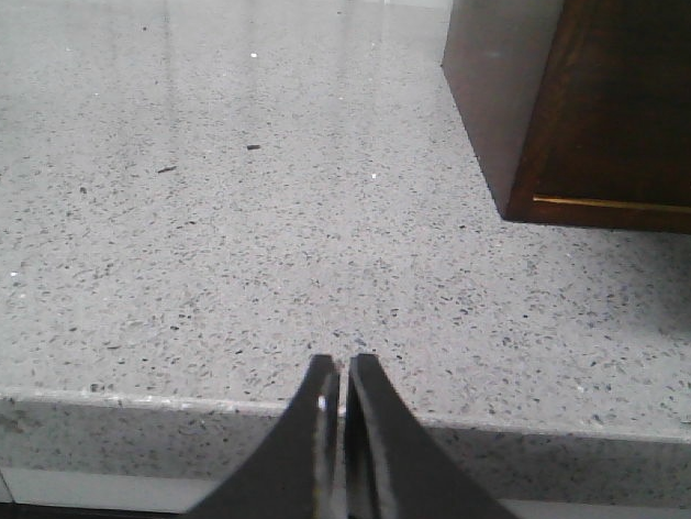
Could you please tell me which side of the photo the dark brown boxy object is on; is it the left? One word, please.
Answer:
Right
The surface at (611, 431) is less than 0.1 metres from camera, true?
Answer:
no
Which is the more distant of the surface at (20, 321) and the surface at (25, 202)? Answer in a sentence.
Answer:
When the surface at (20, 321) and the surface at (25, 202) are compared by camera distance, the farther is the surface at (25, 202).
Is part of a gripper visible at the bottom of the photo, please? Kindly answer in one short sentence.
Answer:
Yes, dark gripper fingers are visible at the bottom.
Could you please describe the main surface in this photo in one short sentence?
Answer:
It is a pale, speckled stone-like countertop with a straight front edge.
Find the depth of the wooden box at (588, 107). Answer in a sentence.
Answer:
The distance between the lens and the wooden box at (588, 107) is 0.23 metres.
